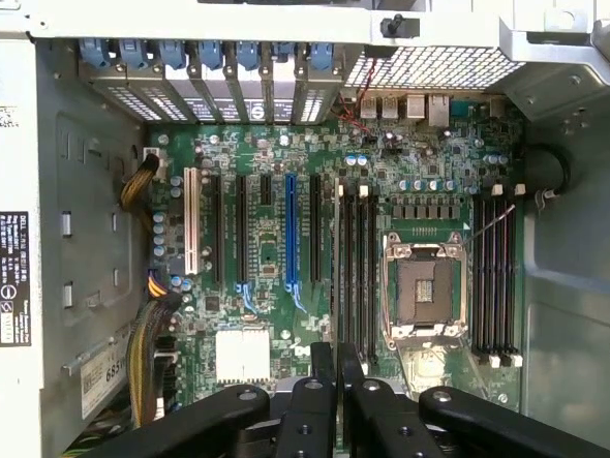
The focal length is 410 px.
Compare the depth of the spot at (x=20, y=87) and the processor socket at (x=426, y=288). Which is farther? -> The processor socket at (x=426, y=288).
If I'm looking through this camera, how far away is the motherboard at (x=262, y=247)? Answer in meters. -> 0.346 m.
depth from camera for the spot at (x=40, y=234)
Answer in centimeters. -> 19.1 cm.
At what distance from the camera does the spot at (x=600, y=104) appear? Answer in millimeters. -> 256 mm.
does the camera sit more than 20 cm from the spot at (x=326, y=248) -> Yep.
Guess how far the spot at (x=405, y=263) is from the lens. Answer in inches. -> 13.8 in.
